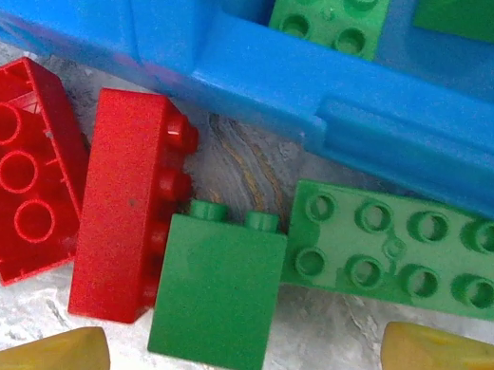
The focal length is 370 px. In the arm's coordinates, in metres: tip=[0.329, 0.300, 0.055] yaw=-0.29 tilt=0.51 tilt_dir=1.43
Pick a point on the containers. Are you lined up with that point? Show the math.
Containers: at (392, 128)
Where the gripper would land: (247, 338)
Offset right in the picture ≈ 0.032 m
Offset up in the picture ≈ 0.048 m
Picture right, in the arm's axes = (cos(yaw), sin(yaw)) = (cos(-0.29), sin(-0.29)) = (0.958, -0.286)
Picture up, in the arm's axes = (-sin(yaw), cos(yaw)) = (0.286, 0.958)
Move = offset right × picture right + offset up × picture up = 0.032 × (0.958, -0.286) + 0.048 × (0.286, 0.958) = (0.044, 0.037) m
Goal = tip + move = (0.329, 0.300) + (0.044, 0.037) = (0.373, 0.337) m
Length of the move = √(0.044² + 0.037²) = 0.057 m
Lined up (within 0.02 m)? 0.057 ≥ 0.02, so no
